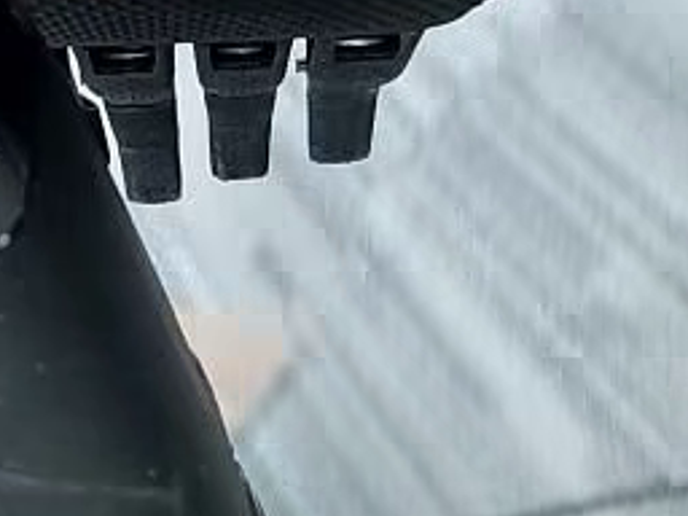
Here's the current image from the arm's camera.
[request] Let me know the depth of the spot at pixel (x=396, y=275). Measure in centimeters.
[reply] 71 cm
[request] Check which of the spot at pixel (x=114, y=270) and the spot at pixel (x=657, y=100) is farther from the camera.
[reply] The spot at pixel (x=657, y=100)
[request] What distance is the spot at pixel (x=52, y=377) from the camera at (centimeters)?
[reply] 7 cm
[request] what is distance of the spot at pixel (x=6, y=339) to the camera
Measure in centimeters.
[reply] 6 cm
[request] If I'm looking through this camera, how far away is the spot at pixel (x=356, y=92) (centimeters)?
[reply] 14 cm
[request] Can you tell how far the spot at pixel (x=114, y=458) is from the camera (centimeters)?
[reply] 7 cm
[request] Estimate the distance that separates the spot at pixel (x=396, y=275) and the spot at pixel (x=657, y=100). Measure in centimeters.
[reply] 22 cm
